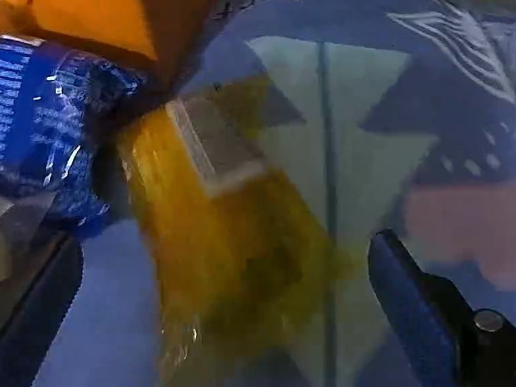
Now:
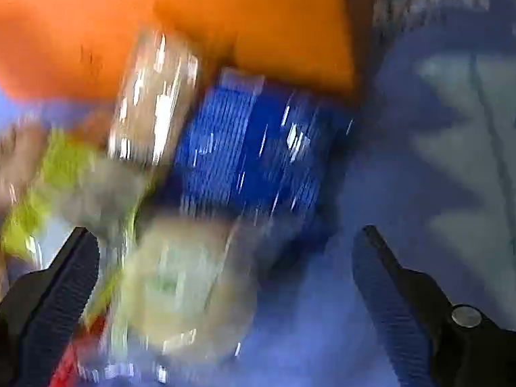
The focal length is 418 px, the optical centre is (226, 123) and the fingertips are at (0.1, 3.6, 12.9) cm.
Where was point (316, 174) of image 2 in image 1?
[87, 145]
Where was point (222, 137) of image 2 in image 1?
out of view
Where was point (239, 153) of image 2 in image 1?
[10, 117]
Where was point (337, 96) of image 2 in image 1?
[144, 67]
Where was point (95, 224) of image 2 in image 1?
out of view
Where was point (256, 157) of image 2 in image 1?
[25, 122]
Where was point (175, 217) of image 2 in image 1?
out of view
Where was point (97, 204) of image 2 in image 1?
out of view
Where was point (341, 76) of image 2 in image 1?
[143, 42]
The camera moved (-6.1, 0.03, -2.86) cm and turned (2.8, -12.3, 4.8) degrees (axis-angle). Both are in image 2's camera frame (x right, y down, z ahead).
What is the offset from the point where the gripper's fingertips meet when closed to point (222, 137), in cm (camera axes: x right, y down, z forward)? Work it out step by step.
Match in image 1: out of view, so can't triangulate
Depth by eye ≈ 20.3 cm
Right of the camera = (x - centre x) · depth / focal length = (222 - 226) · 20.3 / 418 = -0.2 cm
Down from the camera = (y - centre y) · depth / focal length = (137 - 123) · 20.3 / 418 = 0.7 cm
From the fingertips = (right, down, depth) - fingertips = (-0.2, 0.7, 20.3) - (0.1, 3.6, 12.9) = (-0.3, -2.9, 7.4) cm
Would the fingertips close on that exact spot? no
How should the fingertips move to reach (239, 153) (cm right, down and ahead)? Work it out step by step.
Match in image 1: (10, 117)
Lens distortion: too large to triangulate
Depth by eye ≈ 19.7 cm
Right of the camera = (x - centre x) · depth / focal length = (239 - 226) · 19.7 / 418 = 0.6 cm
Down from the camera = (y - centre y) · depth / focal length = (153 - 123) · 19.7 / 418 = 1.4 cm
From the fingertips = (right, down, depth) - fingertips = (0.6, 1.4, 19.7) - (0.1, 3.6, 12.9) = (0.5, -2.2, 6.8) cm
Would the fingertips close on that exact spot? no
